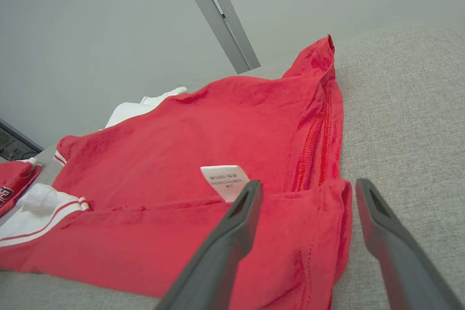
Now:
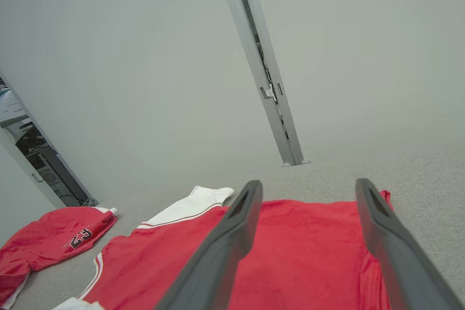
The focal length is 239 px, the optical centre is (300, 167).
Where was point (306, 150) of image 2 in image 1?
[263, 57]
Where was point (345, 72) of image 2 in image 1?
out of view
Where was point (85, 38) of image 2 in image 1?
out of view
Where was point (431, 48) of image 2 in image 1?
out of view
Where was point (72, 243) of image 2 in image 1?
out of view
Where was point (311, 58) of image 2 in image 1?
out of view
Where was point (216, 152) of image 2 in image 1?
[158, 75]
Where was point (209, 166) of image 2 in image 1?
[156, 94]
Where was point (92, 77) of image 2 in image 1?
out of view
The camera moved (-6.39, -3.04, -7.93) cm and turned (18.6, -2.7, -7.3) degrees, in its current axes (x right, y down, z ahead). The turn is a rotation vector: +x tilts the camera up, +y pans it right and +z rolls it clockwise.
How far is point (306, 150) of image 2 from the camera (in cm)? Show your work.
Same point in image 1: (263, 57)
Lens distortion: small
Without the rotation = (263, 57) rotated by (-18.6, 2.7, 7.3) degrees = (286, 139)
Shift in x = 286 - 306 = -20 px
Pixels from centre = 286 - 300 = -14 px
Depth = (focal length * move right - pixels from centre * move ahead) / shift = (239 * (-6.39) - (-14) * (-7.93)) / (-20) = (-1527.21 - 111.02) / (-20) = -1638.23 / (-20) = 81.9 cm
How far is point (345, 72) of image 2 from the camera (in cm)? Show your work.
Same point in image 1: out of view, so can't triangulate
Estimated depth ~ 66.8 cm
